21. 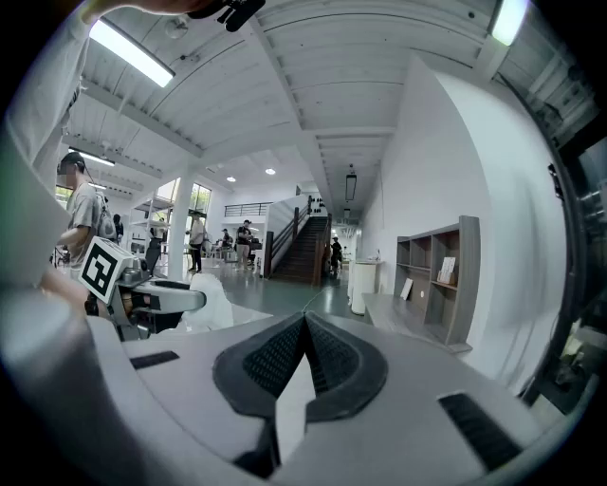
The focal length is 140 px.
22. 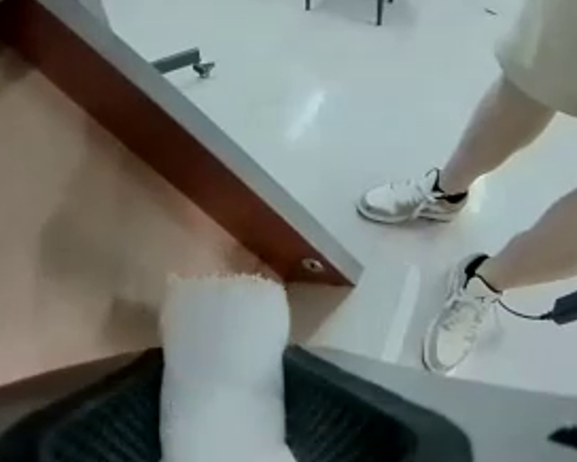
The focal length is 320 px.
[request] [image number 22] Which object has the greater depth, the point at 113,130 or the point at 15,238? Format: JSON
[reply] {"answer": "point at 113,130"}
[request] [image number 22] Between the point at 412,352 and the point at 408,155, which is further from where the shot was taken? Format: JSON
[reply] {"answer": "point at 408,155"}
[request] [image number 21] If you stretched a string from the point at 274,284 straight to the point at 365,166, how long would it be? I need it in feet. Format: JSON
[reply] {"answer_ft": 10.8}
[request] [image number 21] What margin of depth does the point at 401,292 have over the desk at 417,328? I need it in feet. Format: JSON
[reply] {"answer_ft": 2.0}
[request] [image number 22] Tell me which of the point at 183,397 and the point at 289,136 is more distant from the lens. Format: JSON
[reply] {"answer": "point at 289,136"}
